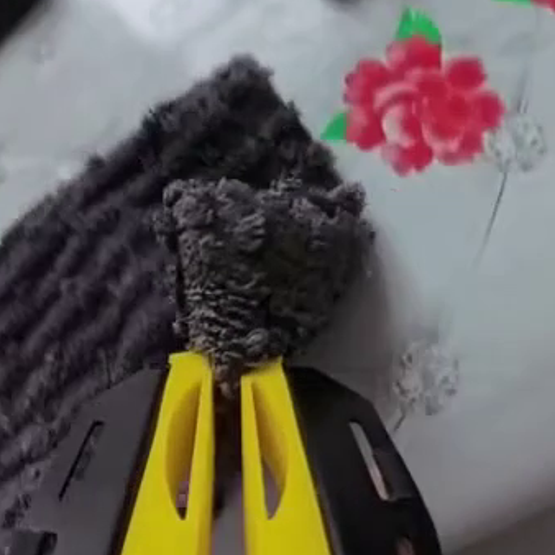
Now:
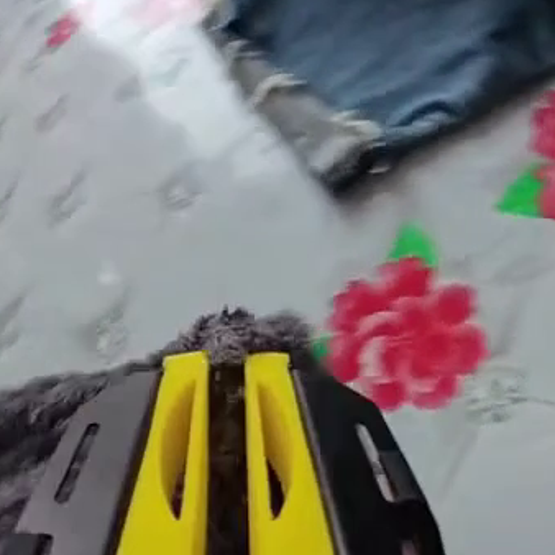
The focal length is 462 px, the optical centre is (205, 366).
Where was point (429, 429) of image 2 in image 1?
[460, 184]
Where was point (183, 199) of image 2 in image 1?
[171, 16]
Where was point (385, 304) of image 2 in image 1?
[398, 77]
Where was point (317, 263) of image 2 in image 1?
[323, 50]
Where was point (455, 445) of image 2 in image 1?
[490, 195]
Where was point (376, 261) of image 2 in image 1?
[383, 42]
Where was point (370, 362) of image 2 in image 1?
[392, 128]
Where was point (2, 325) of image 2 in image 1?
out of view
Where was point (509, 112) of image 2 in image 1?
out of view
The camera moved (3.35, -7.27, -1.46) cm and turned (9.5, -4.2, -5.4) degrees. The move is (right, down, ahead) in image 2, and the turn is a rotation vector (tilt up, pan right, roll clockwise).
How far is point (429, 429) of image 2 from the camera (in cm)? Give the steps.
Same point in image 1: (460, 184)
Lens distortion: too large to triangulate
Estimated depth ≈ 20.8 cm
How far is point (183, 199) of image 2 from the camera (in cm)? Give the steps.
Same point in image 1: (171, 16)
Lens distortion: too large to triangulate
Estimated depth ≈ 31.3 cm
